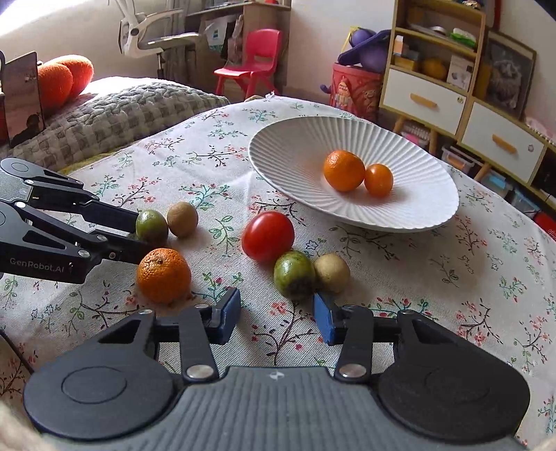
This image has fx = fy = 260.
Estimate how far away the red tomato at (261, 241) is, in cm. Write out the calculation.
Real size ≈ 3.8 cm
Edge pixels: (246, 254), (289, 219)
Apparent size = √((289 - 246)² + (254 - 219)²) = 55 px
Distance = focal length × real size / apparent size = 260 × 3.8 / 55 = 18.0 cm
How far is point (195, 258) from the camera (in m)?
0.18
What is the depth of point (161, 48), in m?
1.16
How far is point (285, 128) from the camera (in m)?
0.27
